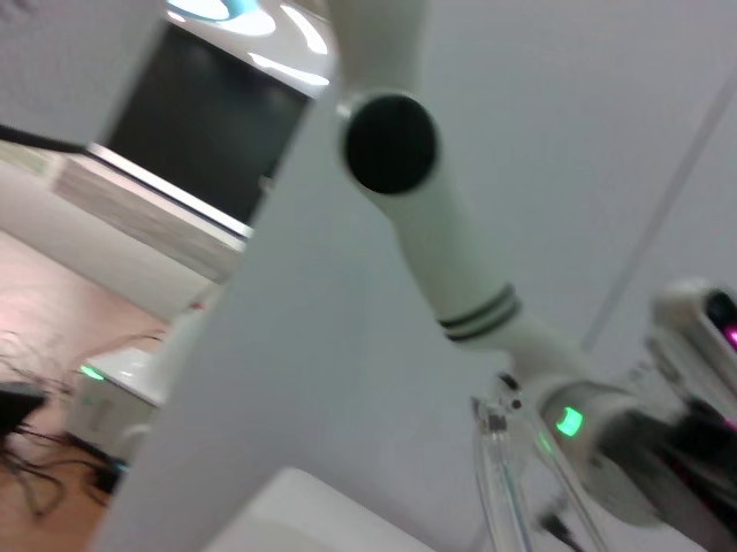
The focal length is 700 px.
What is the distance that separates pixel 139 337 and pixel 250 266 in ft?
7.35

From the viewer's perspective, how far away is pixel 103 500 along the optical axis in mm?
1751

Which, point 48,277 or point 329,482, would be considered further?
point 48,277

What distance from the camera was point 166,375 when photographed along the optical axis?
1.99 m

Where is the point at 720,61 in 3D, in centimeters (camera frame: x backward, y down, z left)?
(-71.4, -22.0, -34.9)

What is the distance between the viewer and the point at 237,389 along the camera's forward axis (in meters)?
0.78

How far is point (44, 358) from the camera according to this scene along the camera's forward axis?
89.10 inches

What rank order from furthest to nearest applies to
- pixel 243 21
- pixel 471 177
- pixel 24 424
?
pixel 243 21 → pixel 24 424 → pixel 471 177

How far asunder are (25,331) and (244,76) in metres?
2.08

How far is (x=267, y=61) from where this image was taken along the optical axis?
3.75 metres

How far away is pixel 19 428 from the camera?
5.947 ft

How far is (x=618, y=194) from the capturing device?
728 millimetres

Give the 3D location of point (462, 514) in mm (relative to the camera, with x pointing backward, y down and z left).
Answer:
(-760, 257, -93)

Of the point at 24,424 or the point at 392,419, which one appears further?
the point at 24,424

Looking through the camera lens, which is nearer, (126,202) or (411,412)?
(411,412)

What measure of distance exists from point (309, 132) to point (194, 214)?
11.055 feet

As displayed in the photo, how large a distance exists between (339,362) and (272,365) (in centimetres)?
7.5

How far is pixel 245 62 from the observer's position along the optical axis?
3913mm

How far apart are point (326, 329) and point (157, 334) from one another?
2.43 meters

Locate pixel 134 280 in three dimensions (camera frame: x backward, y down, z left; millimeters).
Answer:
(-3344, 8, 1155)

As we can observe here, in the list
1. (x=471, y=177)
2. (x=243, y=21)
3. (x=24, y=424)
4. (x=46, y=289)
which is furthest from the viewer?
(x=243, y=21)

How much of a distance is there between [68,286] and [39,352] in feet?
2.42

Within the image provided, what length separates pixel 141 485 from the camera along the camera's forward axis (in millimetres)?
802
